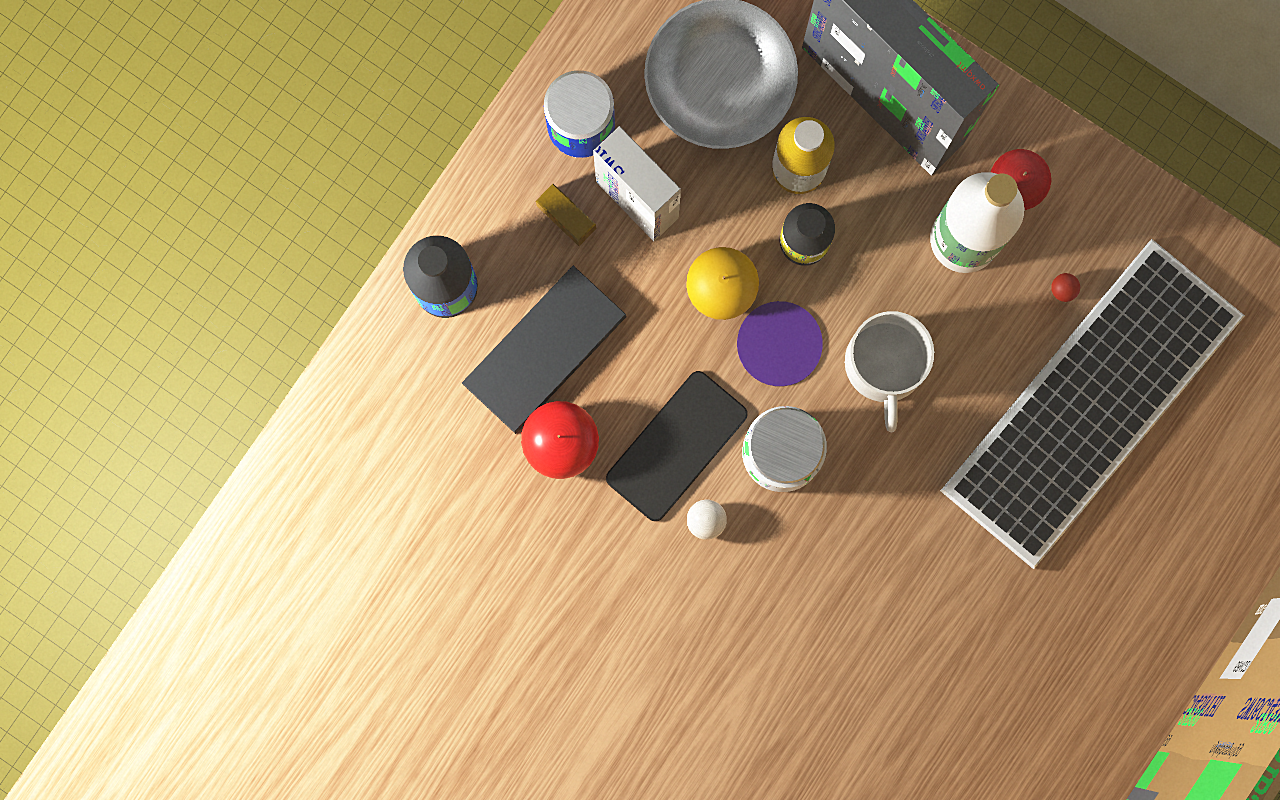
Measured in 3D, the distance from the ball at (1065,287) to the bowl at (721,73) is 0.44 m.
In this photo, of the spot at pixel (35,285) and the mug at (889,360), the more distant one is the spot at pixel (35,285).
A string stretched from the box at (636,183) to the mug at (889,360) would measure 0.36 m.
The range from the camera to the box at (636,183) is 2.72 m.
Looking through the camera, the bowl at (721,73) is about 2.91 m away.
The vector from the spot at pixel (1080,225) to the spot at pixel (321,644) has a length of 0.94 m.
The ball at (1065,287) sits 2.86 m from the camera.
